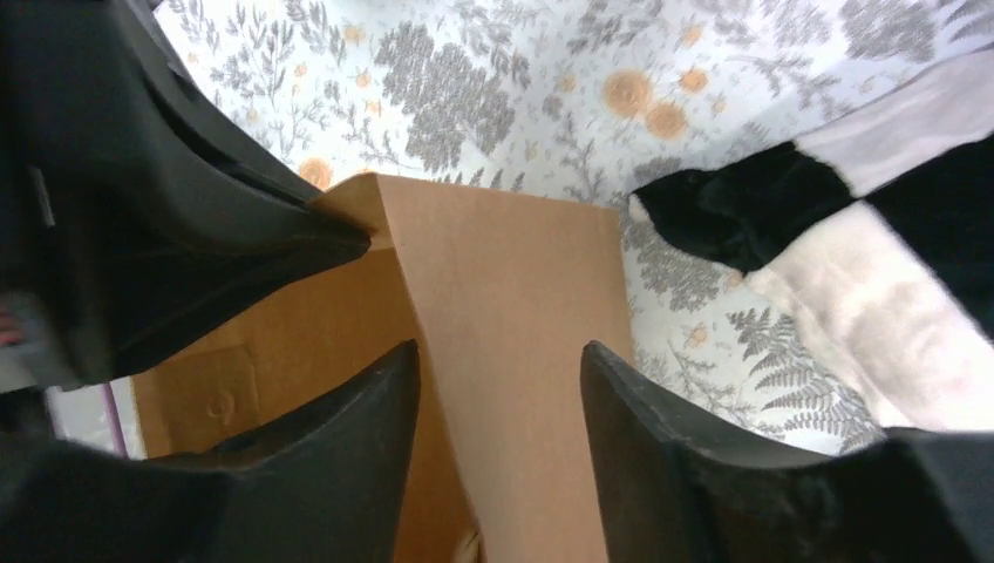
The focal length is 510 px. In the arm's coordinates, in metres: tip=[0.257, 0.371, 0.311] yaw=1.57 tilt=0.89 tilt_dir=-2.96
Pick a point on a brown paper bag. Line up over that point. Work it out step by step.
Brown paper bag: pixel (488, 276)
Spot straight below the gripper: (519, 338)
Gap right in the picture ~ -0.009 m
Gap up in the picture ~ 0.022 m
Picture right, in the arm's axes = (cos(yaw), sin(yaw)) = (cos(1.57), sin(1.57)) = (0.001, 1.000)
Picture up, in the arm's axes = (-sin(yaw), cos(yaw)) = (-1.000, 0.001)
Move = gap right * picture right + gap up * picture up = -0.009 * (0.001, 1.000) + 0.022 * (-1.000, 0.001) = (-0.022, -0.009) m
Goal = tip + move = (0.257, 0.371) + (-0.022, -0.009) = (0.235, 0.362) m
Distance to move = sqrt((-0.022)**2 + (-0.009)**2) = 0.024 m
Lined up already (within 0.02 m)? 0.024 >= 0.02, so no
